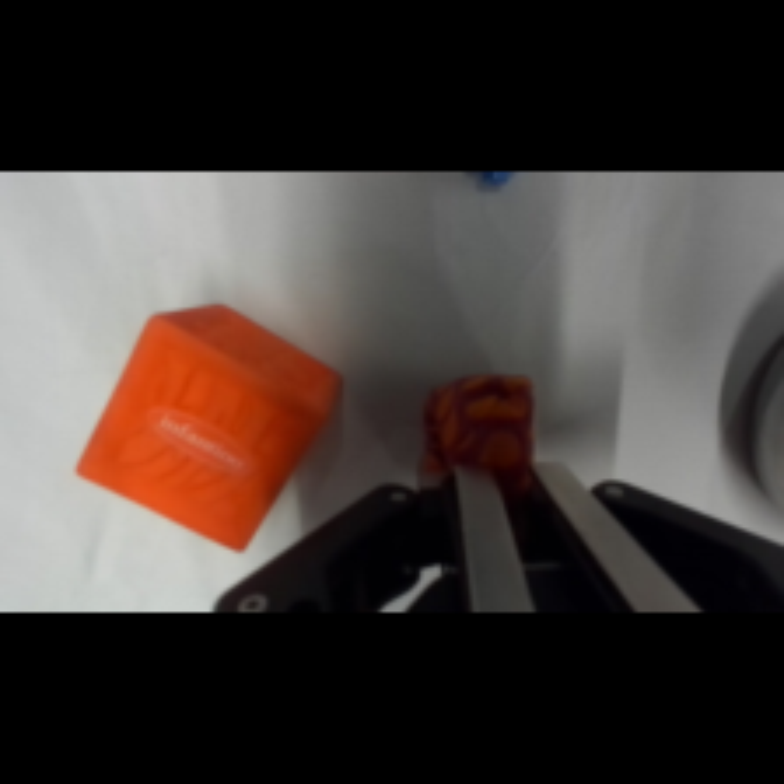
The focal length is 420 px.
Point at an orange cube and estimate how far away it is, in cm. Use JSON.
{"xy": [211, 414], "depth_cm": 12.0}
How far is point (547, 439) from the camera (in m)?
0.18
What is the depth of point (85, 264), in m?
0.16
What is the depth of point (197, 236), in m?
0.16
